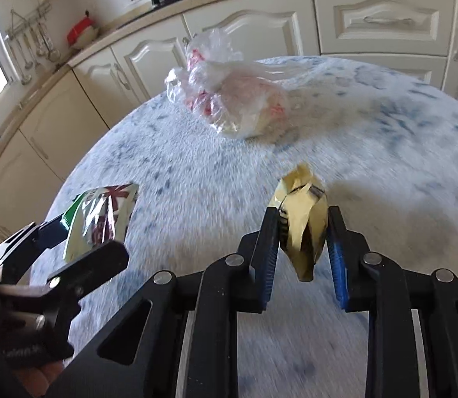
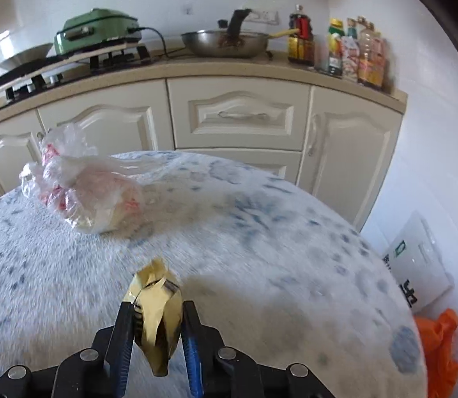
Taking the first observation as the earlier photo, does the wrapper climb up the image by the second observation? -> no
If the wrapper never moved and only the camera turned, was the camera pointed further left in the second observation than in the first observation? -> no
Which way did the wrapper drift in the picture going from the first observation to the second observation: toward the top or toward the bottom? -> toward the bottom
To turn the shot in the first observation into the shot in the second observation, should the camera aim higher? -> yes
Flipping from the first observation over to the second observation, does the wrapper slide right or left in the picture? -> left
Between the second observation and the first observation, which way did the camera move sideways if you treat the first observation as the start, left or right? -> right
